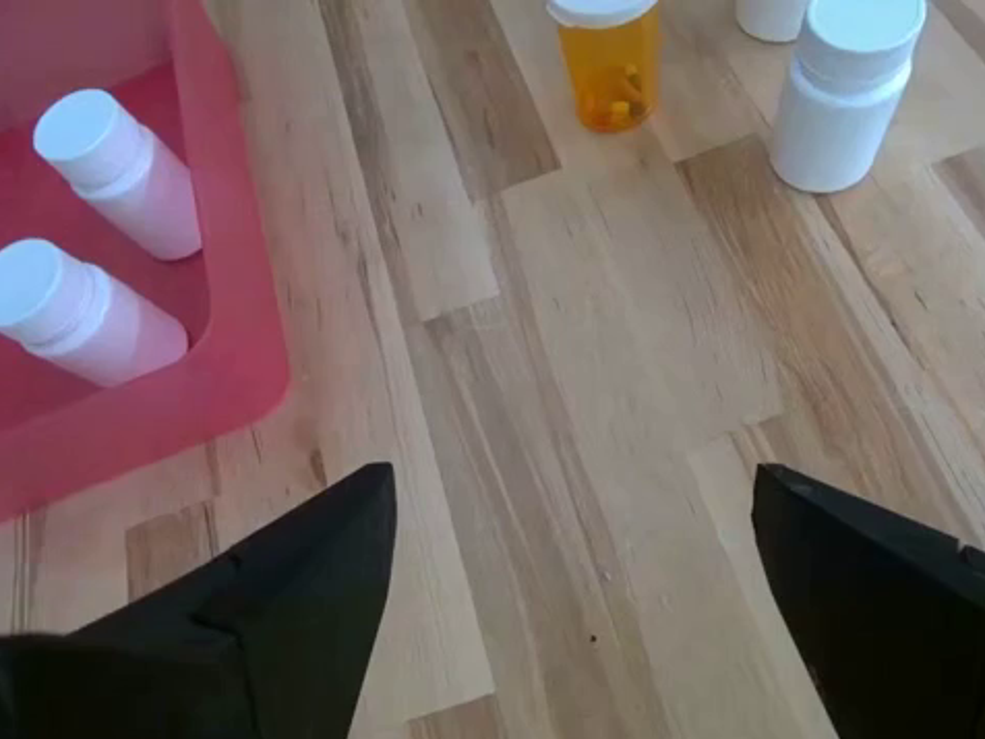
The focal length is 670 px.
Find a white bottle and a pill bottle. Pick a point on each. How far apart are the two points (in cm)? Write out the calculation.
White bottle: pixel (121, 166), depth ≈ 26.8 cm
Pill bottle: pixel (613, 73), depth ≈ 26.9 cm
Offset across the image ≈ 20.2 cm
Depth offset = 26.9 − 26.8 = 0.1 cm
Total distance = √(offset across the image² + depth offset²) = √(20.2² + 0.1²) = 20.2 cm
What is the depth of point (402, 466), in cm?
25.8
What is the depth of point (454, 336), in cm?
27.5
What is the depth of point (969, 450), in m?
0.222
